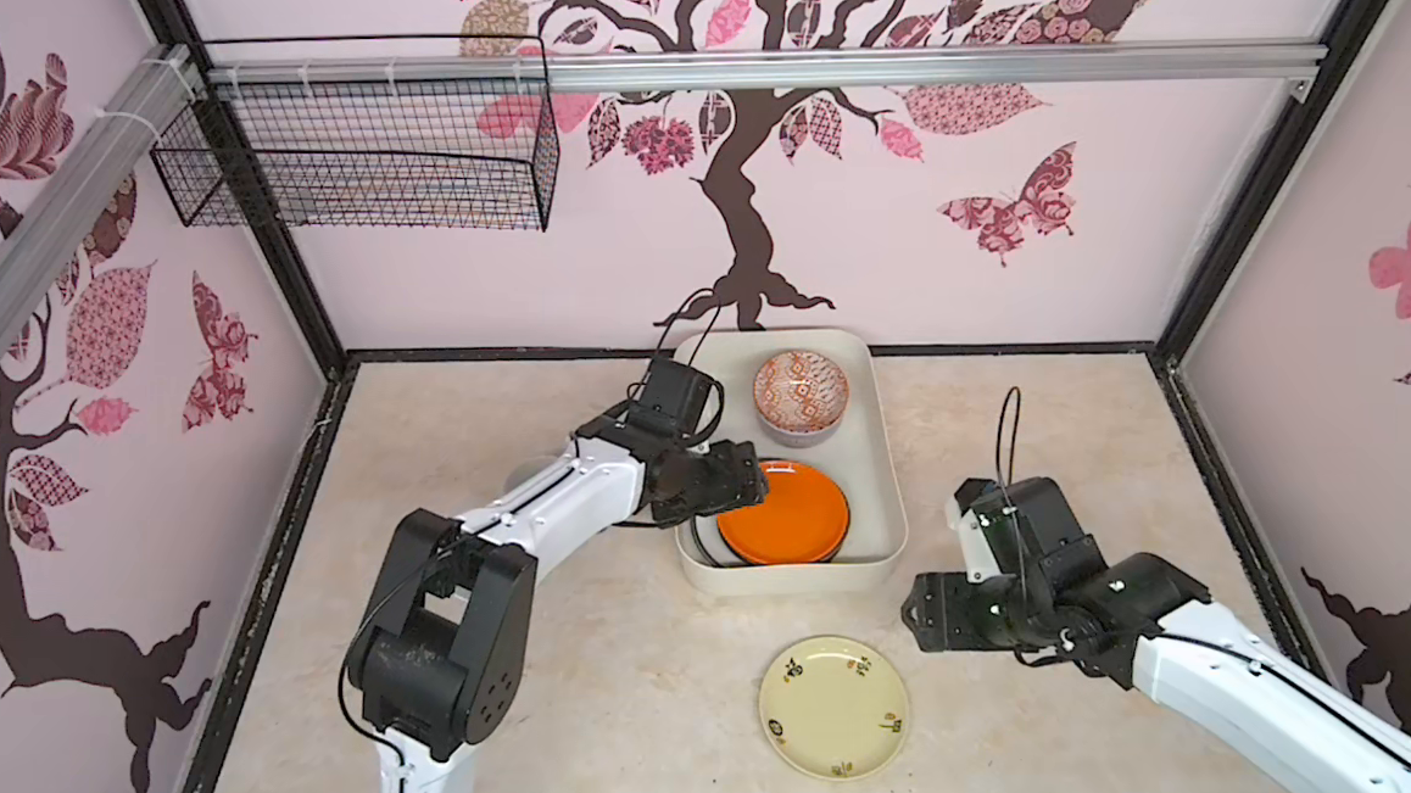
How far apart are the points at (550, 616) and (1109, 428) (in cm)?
75.8
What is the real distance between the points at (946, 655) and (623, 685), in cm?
34.4
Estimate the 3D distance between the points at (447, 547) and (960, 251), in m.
0.840
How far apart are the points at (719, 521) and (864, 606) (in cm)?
18.8
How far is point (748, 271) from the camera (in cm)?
119.1
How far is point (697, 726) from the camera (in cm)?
90.7
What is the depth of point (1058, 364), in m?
1.230
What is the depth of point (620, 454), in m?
0.704
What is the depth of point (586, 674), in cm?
93.9
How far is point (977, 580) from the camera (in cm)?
75.1
